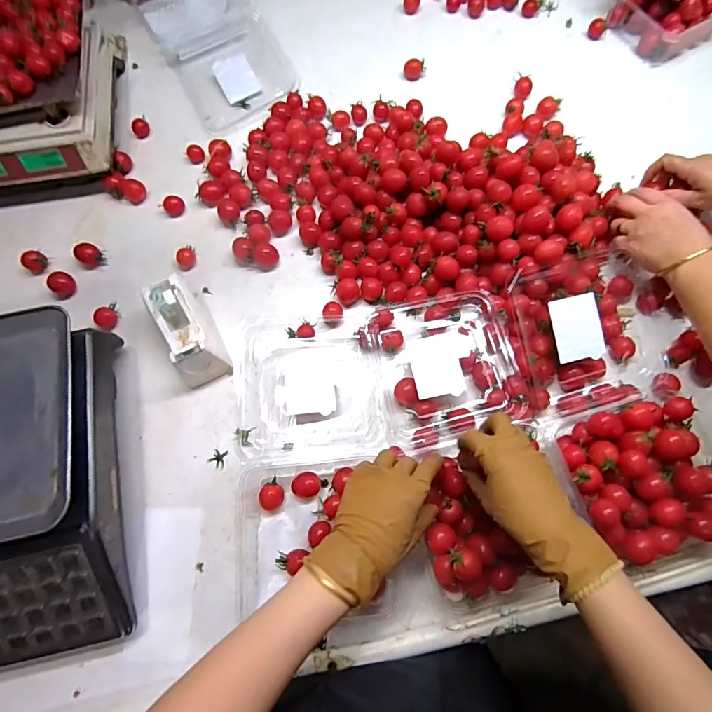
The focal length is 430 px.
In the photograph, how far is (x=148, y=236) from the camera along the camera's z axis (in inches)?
25.50

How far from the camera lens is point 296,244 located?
635 millimetres

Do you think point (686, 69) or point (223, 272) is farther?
point (686, 69)

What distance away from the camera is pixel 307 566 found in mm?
347

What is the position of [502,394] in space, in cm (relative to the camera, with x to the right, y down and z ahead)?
(17.9, 4.8, 51.2)

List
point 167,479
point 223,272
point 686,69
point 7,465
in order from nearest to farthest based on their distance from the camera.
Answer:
1. point 7,465
2. point 167,479
3. point 223,272
4. point 686,69

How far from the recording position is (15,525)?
0.408m

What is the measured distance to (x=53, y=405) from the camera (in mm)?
444

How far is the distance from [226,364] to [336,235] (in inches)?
9.19

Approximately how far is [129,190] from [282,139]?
0.239 metres

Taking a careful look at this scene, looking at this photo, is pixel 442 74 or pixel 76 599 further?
pixel 442 74

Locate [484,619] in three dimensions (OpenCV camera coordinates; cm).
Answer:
(13.8, 28.3, 43.8)

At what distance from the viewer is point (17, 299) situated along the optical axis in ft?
2.020

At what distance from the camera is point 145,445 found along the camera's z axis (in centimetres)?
54.4

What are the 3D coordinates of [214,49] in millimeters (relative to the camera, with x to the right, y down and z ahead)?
(-232, -504, 740)

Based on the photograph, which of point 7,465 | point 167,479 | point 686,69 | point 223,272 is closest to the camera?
point 7,465

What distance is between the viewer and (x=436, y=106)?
699mm

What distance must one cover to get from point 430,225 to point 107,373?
1.520 ft

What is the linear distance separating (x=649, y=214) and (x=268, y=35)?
660mm

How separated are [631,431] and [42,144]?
0.841 m

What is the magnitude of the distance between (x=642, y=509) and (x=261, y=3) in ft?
3.152

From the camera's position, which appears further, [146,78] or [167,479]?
[146,78]

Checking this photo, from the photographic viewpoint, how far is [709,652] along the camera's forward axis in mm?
564
